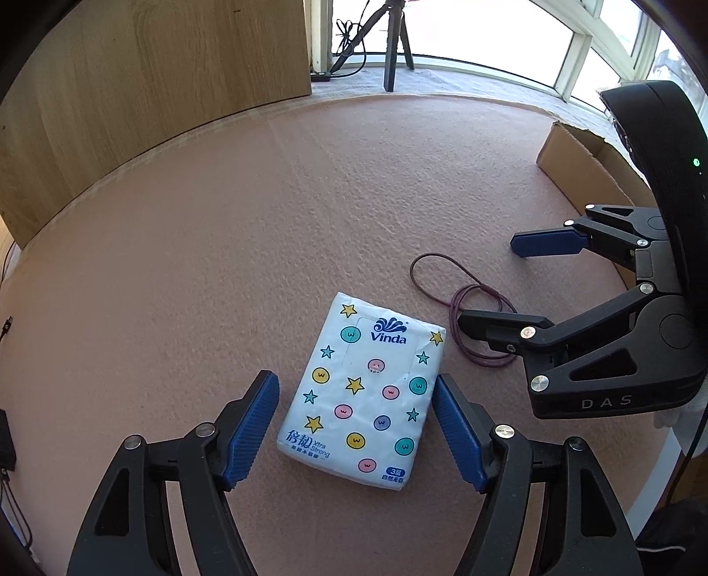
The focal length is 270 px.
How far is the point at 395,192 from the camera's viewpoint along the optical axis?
193mm

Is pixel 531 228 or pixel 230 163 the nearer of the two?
pixel 531 228

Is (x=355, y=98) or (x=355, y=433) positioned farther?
(x=355, y=98)

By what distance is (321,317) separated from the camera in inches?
5.74

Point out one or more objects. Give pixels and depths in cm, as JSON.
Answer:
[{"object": "white star-printed tissue pack", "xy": [365, 399], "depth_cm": 10.1}]

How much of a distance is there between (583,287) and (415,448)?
0.625 ft

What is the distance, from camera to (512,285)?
0.161 metres

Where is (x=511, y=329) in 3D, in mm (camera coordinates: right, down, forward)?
(74, 13, 115)

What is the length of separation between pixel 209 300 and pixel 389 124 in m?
0.250

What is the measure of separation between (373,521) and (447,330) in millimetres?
108

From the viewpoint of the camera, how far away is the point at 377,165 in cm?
21.0

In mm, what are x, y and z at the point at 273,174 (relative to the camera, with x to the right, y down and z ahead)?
(-68, -106, 200)

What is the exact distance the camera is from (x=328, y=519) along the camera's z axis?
0.323 feet

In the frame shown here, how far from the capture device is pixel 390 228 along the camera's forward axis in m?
0.176

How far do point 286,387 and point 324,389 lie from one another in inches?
1.37

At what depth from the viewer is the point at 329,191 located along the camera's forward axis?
191 millimetres

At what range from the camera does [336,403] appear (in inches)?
3.92

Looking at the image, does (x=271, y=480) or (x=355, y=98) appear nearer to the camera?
(x=271, y=480)
